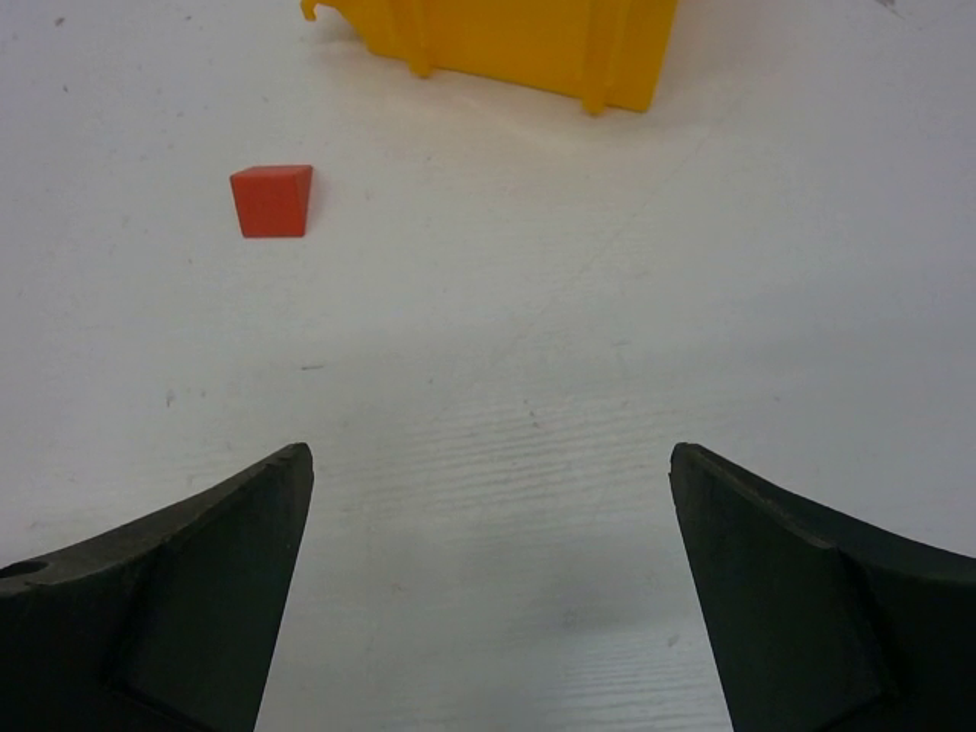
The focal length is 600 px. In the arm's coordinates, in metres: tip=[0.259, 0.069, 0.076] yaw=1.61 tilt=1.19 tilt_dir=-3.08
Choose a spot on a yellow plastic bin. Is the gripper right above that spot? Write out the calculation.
Yellow plastic bin: at (595, 52)
Going straight down, the gripper lands at: (510, 493)
Offset right in the picture ≈ 0.038 m
Offset up in the picture ≈ 0.182 m
Picture right, in the arm's axes = (cos(yaw), sin(yaw)) = (cos(1.61), sin(1.61)) = (-0.039, 0.999)
Picture up, in the arm's axes = (-sin(yaw), cos(yaw)) = (-0.999, -0.039)
Move = offset right × picture right + offset up × picture up = 0.038 × (-0.039, 0.999) + 0.182 × (-0.999, -0.039) = (-0.183, 0.031) m
New position = tip + move = (0.259, 0.069) + (-0.183, 0.031) = (0.076, 0.100) m
Distance to move = √((-0.183)² + 0.031²) = 0.186 m
Lined up (within 0.02 m)? 0.186 ≥ 0.02, so no
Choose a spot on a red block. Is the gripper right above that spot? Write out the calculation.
Red block: at (269, 191)
Going straight down, the gripper lands at: (510, 493)
Offset right in the picture ≈ -0.108 m
Offset up in the picture ≈ 0.132 m
Picture right, in the arm's axes = (cos(yaw), sin(yaw)) = (cos(1.61), sin(1.61)) = (-0.039, 0.999)
Picture up, in the arm's axes = (-sin(yaw), cos(yaw)) = (-0.999, -0.039)
Move = offset right × picture right + offset up × picture up = -0.108 × (-0.039, 0.999) + 0.132 × (-0.999, -0.039) = (-0.128, -0.113) m
New position = tip + move = (0.259, 0.069) + (-0.128, -0.113) = (0.131, -0.044) m
Distance to move = √((-0.128)² + (-0.113)²) = 0.171 m
Lined up (within 0.02 m)? 0.171 ≥ 0.02, so no
